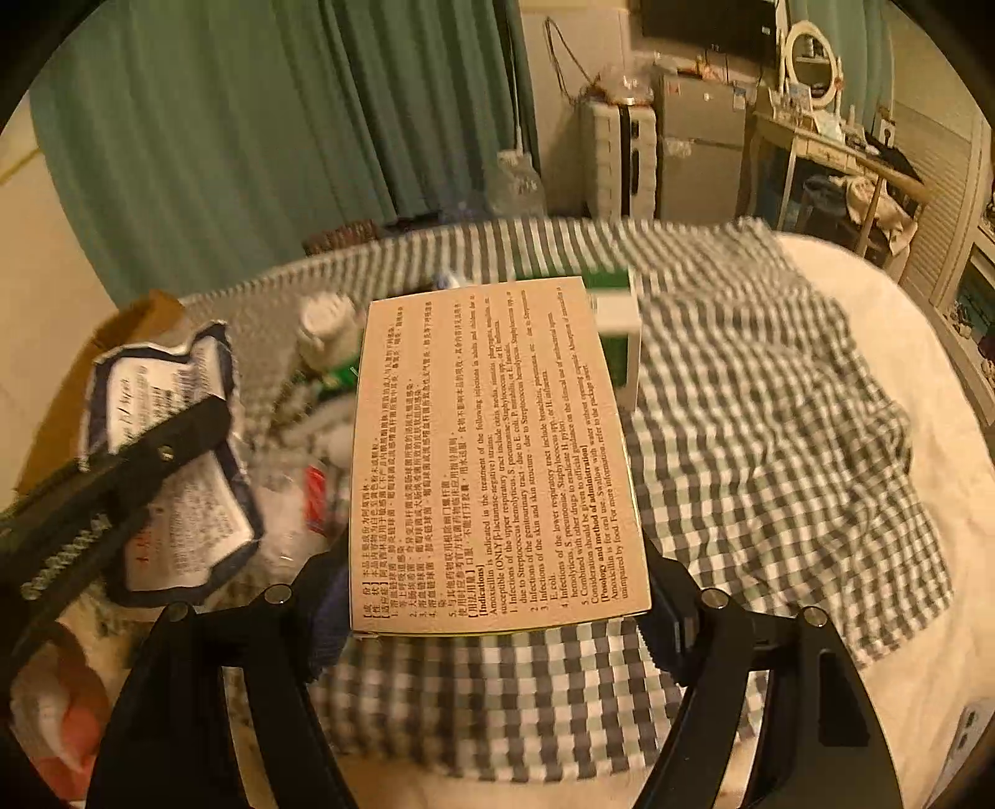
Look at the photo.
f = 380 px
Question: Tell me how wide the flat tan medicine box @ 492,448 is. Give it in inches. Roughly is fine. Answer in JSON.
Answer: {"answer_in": 3}

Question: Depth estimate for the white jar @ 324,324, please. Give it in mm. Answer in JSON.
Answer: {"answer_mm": 310}

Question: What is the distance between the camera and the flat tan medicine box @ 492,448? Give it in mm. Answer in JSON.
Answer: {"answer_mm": 90}

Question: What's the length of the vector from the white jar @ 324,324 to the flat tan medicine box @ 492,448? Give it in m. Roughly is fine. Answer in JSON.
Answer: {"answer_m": 0.28}

